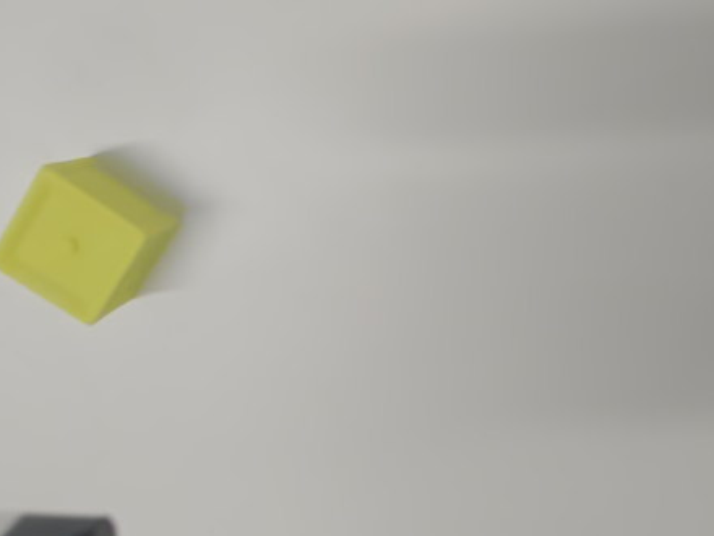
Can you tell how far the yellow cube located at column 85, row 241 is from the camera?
Approx. 38.1 cm
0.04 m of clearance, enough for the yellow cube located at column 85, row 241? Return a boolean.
False
